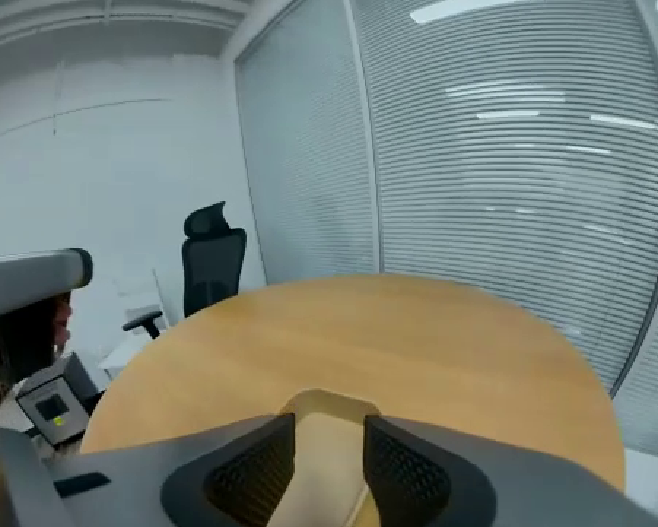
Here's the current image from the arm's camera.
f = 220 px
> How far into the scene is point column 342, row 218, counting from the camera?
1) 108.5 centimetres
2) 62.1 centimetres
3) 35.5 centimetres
1
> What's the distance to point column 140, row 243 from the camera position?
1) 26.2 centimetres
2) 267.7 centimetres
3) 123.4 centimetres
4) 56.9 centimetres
3
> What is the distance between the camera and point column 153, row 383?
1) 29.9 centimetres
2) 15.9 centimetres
1
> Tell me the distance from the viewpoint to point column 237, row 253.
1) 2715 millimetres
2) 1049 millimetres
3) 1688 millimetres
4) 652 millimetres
2
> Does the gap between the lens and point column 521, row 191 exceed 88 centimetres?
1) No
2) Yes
1
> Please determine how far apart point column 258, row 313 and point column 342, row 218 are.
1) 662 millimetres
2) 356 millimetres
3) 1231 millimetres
1
